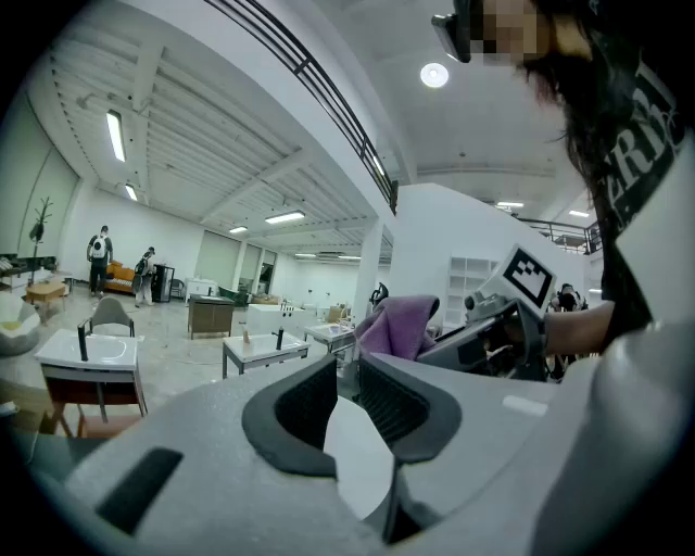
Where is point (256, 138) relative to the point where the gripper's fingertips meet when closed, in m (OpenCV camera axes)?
(-1.110, -1.687, 1.368)

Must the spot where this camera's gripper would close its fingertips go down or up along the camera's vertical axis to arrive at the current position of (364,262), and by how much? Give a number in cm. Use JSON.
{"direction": "up", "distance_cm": 24.8}

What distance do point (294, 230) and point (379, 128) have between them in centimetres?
330.4

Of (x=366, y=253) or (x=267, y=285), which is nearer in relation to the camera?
(x=366, y=253)

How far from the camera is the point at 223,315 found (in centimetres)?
257.6

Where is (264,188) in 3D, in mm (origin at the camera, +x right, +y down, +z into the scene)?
(-1515, -1546, 2567)

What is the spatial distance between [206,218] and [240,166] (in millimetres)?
2856

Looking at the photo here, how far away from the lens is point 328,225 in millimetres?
3741

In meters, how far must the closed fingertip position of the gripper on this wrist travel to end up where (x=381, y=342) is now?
0.04

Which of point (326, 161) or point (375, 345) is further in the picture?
point (326, 161)

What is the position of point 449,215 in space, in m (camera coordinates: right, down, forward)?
(2.077, -1.216, 2.983)

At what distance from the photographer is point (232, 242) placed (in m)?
4.62

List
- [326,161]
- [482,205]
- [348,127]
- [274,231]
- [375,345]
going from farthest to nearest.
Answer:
1. [274,231]
2. [482,205]
3. [348,127]
4. [326,161]
5. [375,345]

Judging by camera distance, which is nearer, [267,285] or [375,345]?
[375,345]

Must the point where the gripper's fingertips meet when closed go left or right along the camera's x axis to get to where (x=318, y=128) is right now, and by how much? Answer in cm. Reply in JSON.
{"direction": "left", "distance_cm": 30.0}

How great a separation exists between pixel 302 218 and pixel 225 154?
7.263ft

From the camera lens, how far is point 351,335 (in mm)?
2283

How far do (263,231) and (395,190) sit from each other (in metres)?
3.95

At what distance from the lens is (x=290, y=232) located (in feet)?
14.25

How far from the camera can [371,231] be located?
269.1cm

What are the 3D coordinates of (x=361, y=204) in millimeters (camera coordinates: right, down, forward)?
(190, -1064, 2390)

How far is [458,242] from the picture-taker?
9.238 ft

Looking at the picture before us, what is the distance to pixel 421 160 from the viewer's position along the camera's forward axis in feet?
13.88

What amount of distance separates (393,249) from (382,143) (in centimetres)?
271.1

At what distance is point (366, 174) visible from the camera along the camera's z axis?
7.014 feet

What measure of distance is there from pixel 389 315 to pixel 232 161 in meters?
2.97

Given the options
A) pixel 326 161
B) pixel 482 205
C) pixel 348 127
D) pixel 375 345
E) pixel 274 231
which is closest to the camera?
pixel 375 345
